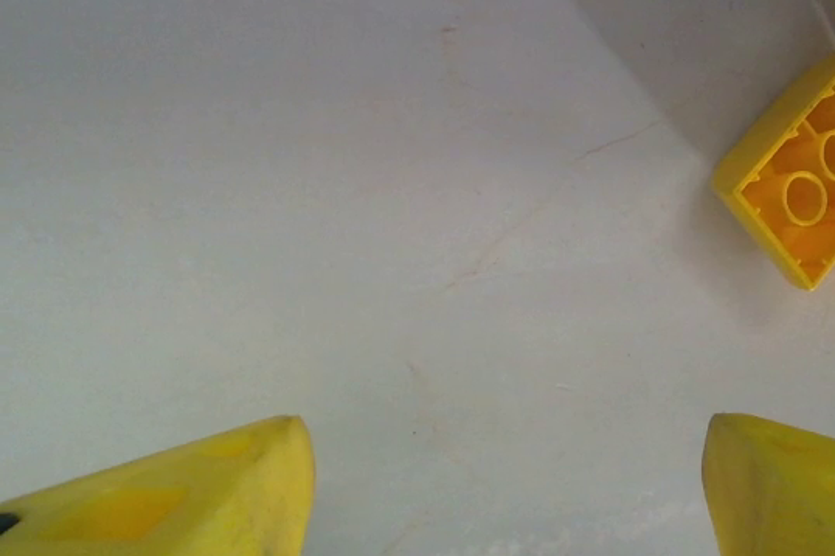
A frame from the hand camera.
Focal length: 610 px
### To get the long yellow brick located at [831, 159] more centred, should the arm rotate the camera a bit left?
No.

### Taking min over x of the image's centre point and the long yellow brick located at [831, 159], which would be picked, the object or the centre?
The centre.

